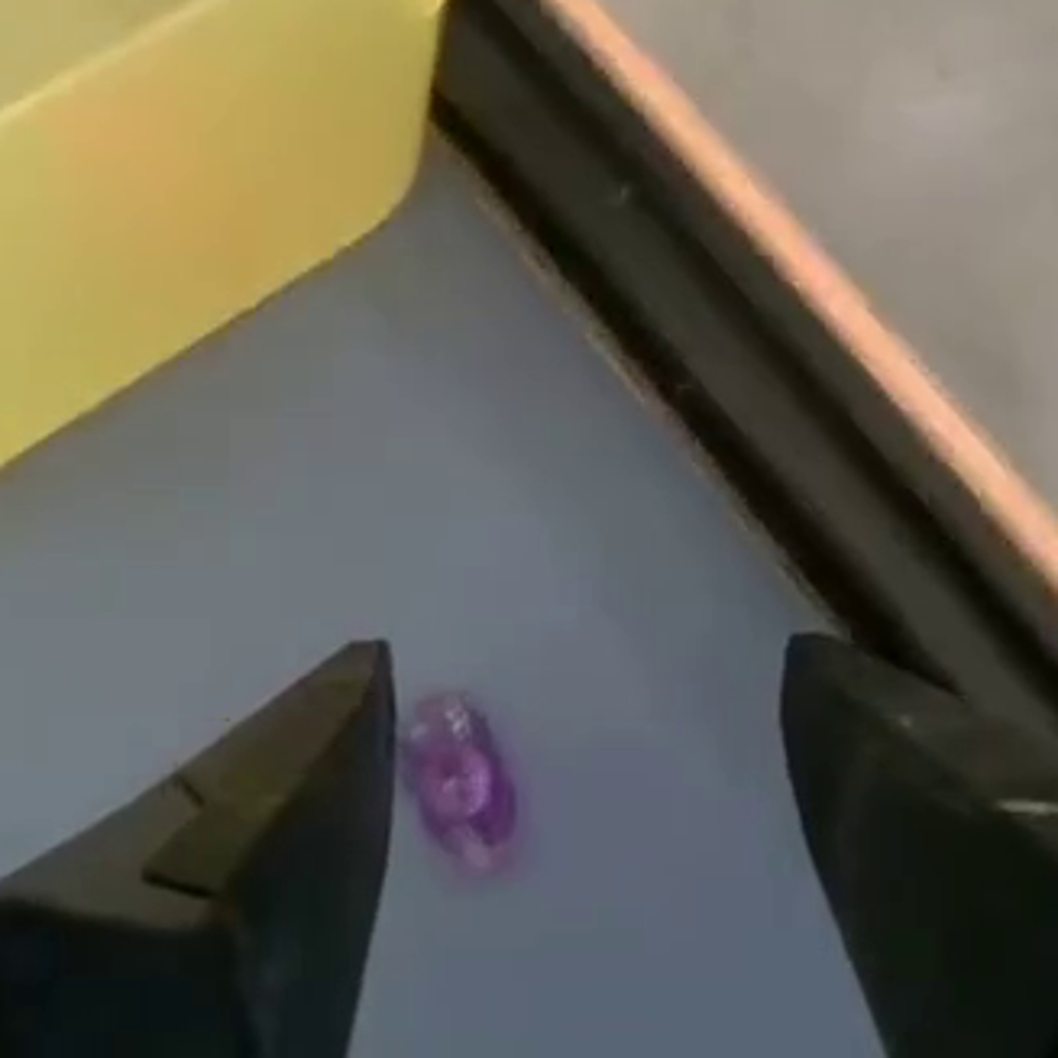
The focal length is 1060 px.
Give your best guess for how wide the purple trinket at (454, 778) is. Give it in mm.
13 millimeters
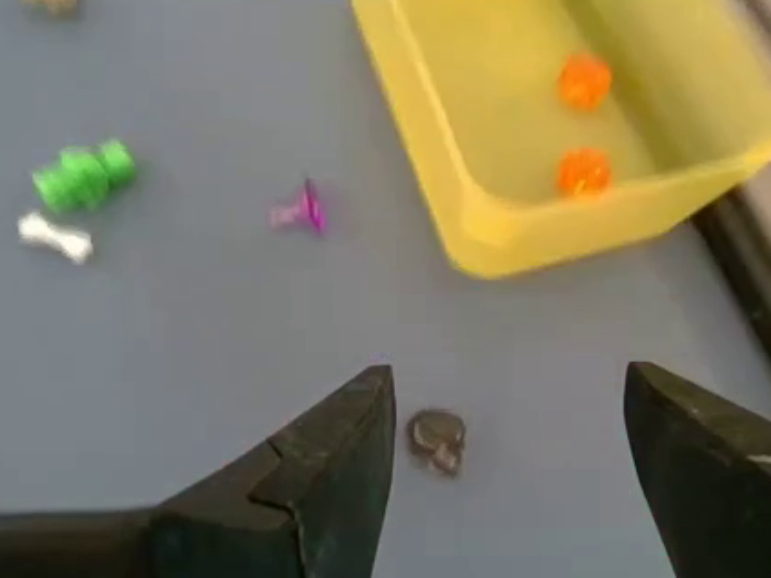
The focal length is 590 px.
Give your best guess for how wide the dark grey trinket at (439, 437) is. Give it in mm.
20 millimeters
